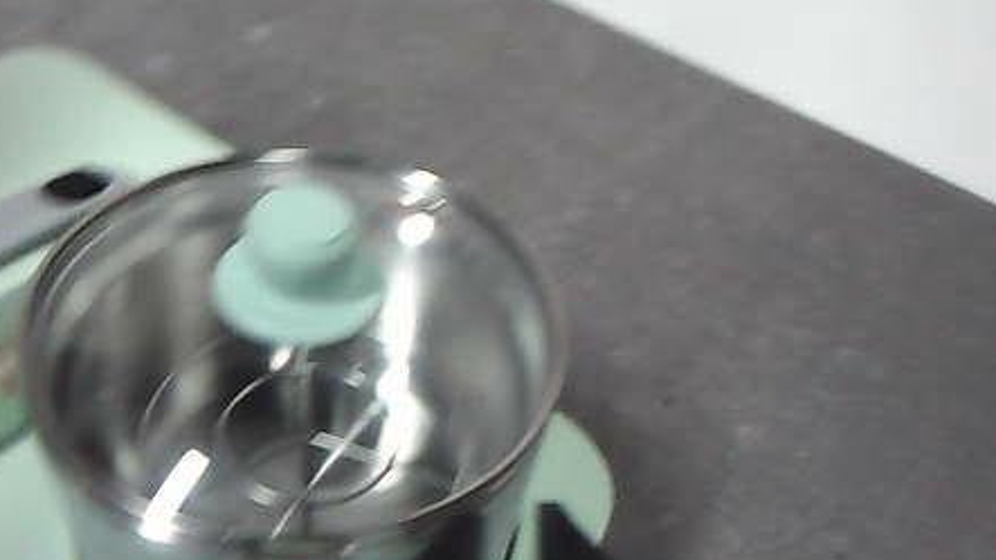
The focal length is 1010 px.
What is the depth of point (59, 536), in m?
0.337
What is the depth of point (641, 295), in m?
0.540
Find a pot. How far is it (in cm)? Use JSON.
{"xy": [315, 437], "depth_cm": 35.4}
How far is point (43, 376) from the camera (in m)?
0.286
